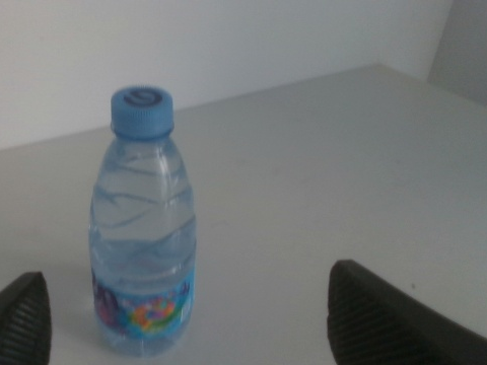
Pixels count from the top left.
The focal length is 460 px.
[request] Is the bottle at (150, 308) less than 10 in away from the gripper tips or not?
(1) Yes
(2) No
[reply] (1)
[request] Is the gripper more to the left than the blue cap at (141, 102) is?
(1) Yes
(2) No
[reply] (2)
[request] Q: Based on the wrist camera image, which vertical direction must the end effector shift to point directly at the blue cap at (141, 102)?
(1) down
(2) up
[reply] (2)
